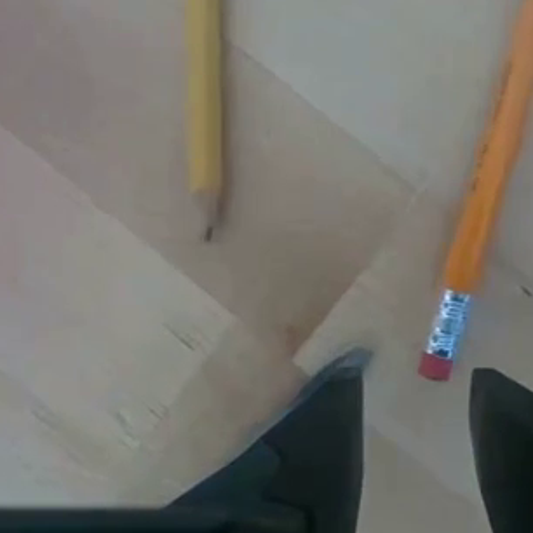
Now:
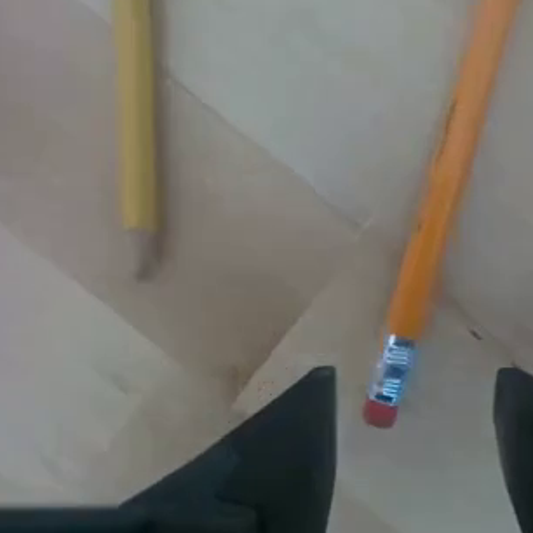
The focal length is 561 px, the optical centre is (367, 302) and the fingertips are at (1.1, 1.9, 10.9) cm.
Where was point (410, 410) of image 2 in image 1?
[464, 363]
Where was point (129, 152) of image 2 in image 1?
[196, 117]
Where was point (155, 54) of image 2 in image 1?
[222, 27]
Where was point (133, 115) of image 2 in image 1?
[200, 82]
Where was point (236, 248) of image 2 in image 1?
[295, 210]
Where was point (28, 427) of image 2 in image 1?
[99, 382]
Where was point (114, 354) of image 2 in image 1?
[178, 310]
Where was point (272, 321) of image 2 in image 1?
[330, 281]
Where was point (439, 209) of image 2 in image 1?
[493, 172]
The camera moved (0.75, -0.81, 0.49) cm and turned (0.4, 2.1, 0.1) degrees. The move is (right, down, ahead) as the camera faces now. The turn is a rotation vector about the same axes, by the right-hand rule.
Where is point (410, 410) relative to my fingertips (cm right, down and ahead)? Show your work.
Same point in image 1: (464, 363)
Lens distortion: small
Without the rotation = (464, 363) rotated by (-0.4, -2.1, -0.1) degrees = (443, 366)
Disparity in y = 366 − 410 = -44 px
Pixels from centre = 366 − 302 = 64 px
Depth = (focal length × move down − pixels from centre × move ahead) / disparity = (561 × (-0.81) − 64 × 0.49) / (-44) = (-454.41 − 31.36) / (-44) = -485.77 / (-44) = 11.0 cm
Right of the camera = (x − centre x) × depth / focal length = (410 − 367) × 11.0 / 561 = 0.8 cm
Down from the camera = (y − centre y) × depth / focal length = (410 − 302) × 11.0 / 561 = 2.1 cm
Offset = (right, down, depth) − fingertips = (0.8, 2.1, 11.0) − (1.1, 1.9, 10.9) = (-0.3, 0.2, 0.1) cm
Would closing now pinch that exact spot? yes
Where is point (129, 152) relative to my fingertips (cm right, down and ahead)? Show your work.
Same point in image 1: (196, 117)
Lens distortion: small
Without the rotation = (196, 117) rotated by (-0.4, -2.1, -0.1) degrees = (173, 119)
Disparity in x = 173 − 129 = 44 px
Pixels from centre = 173 − 367 = -194 px
Depth = (focal length × move right − pixels from centre × move ahead) / disparity = (561 × 0.75 − (-194) × 0.49) / 44 = (420.75 − (-95.06)) / 44 = 515.81 / 44 = 11.7 cm
Right of the camera = (x − centre x) × depth / focal length = (129 − 367) × 11.7 / 561 = -5.0 cm
Down from the camera = (y − centre y) × depth / focal length = (152 − 302) × 11.7 / 561 = -3.1 cm
Offset = (right, down, depth) − fingertips = (-5.0, -3.1, 11.7) − (1.1, 1.9, 10.9) = (-6.1, -5.0, 0.8) cm
Would closing now pinch that exact spot? no
